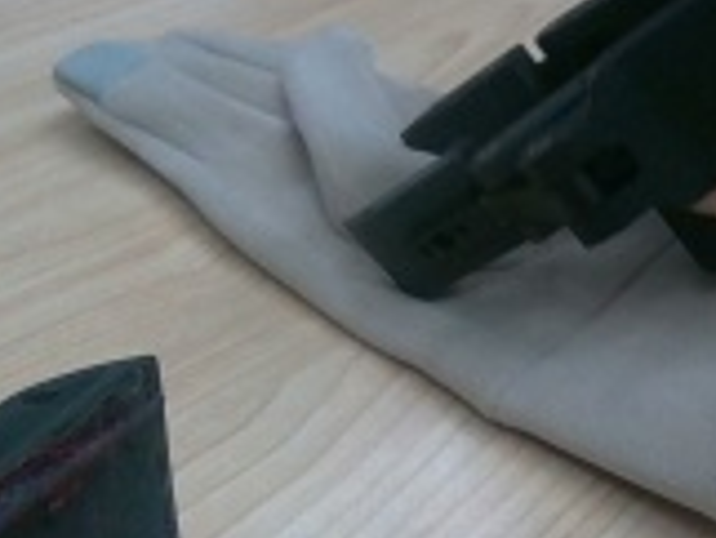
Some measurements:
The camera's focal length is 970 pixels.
Depth check: which is nearer the camera, the spot at pixel x=64, y=335 or the spot at pixel x=660, y=108?
A. the spot at pixel x=64, y=335
B. the spot at pixel x=660, y=108
B
Camera distance of the spot at pixel x=246, y=522?
A. 0.184 metres
B. 0.122 metres
C. 0.278 metres
D. 0.421 metres
A
What's the camera depth reading for the spot at pixel x=242, y=180?
A. 0.161 metres
B. 0.268 metres
C. 0.097 metres
B
i need the depth for the spot at pixel x=131, y=193
A. 0.282 metres
B. 0.459 metres
C. 0.747 metres
A
Is it the spot at pixel x=629, y=535 or the spot at pixel x=393, y=260 that's farther from the camera?
A. the spot at pixel x=629, y=535
B. the spot at pixel x=393, y=260
B
